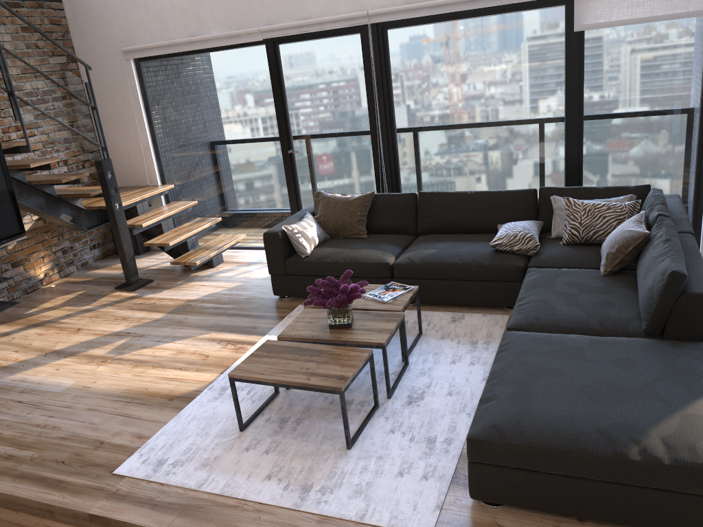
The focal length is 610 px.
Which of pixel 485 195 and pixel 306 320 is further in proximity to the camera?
pixel 485 195

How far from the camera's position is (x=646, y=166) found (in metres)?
4.83

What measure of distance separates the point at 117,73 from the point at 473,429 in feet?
18.1

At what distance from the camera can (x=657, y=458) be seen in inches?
85.6

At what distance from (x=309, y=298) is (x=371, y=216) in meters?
1.88

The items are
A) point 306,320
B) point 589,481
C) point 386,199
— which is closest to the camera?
point 589,481

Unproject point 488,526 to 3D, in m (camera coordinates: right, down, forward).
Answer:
(0.55, 1.01, 2.42)

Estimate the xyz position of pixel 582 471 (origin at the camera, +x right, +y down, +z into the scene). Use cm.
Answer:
(86, 74, 227)

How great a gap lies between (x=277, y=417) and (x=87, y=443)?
3.42 feet

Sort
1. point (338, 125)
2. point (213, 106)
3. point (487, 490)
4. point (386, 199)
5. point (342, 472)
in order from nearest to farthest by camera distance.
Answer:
1. point (487, 490)
2. point (342, 472)
3. point (386, 199)
4. point (338, 125)
5. point (213, 106)

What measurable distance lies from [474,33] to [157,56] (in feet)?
10.3

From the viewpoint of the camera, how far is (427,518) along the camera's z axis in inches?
98.2

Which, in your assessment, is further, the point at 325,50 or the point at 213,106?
the point at 213,106

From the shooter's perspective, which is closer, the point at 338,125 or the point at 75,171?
the point at 338,125

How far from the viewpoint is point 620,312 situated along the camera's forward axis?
10.7ft

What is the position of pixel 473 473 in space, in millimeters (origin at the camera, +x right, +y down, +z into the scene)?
(494, 815, 2468)

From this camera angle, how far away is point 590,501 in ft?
7.58

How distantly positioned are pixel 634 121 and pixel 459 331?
226cm

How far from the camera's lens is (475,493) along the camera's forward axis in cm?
250

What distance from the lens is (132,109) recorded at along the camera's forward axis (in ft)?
20.9

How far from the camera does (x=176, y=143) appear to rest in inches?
252

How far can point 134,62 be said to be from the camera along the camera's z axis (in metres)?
6.21

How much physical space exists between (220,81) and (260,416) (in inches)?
149
